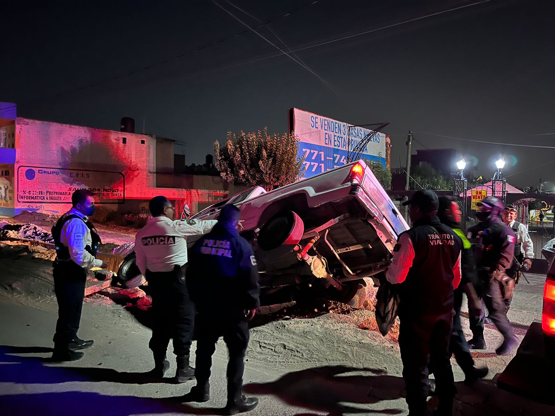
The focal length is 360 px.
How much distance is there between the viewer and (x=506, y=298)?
4.70 meters

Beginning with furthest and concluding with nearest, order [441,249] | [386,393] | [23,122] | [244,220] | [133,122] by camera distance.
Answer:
[133,122]
[23,122]
[244,220]
[386,393]
[441,249]

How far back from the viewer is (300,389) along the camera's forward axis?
3439 millimetres

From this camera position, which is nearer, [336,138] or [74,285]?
[74,285]

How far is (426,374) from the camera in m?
2.82

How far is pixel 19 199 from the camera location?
22.4 m

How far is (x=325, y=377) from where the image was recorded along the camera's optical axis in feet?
12.2

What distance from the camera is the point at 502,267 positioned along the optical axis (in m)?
4.58

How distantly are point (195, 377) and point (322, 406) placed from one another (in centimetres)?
121

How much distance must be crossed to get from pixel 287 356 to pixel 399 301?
185 centimetres

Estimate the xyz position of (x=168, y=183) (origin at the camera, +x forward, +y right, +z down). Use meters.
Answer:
(29.22, -8.79, -2.00)

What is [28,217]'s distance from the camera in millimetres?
20953

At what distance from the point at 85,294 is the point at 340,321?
433cm

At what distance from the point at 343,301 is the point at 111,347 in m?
3.58

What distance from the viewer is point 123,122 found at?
30266mm

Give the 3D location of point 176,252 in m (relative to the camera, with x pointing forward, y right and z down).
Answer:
(3.63, -1.01, 0.44)

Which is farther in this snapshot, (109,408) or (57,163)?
(57,163)

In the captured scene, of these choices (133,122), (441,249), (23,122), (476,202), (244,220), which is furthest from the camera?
(133,122)

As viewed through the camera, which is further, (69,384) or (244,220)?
(244,220)

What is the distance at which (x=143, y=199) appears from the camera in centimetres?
2778

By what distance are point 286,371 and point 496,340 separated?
3160 mm

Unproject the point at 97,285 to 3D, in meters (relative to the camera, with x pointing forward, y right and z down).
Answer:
(6.38, -3.17, 1.37)

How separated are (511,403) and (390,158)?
29.2 metres
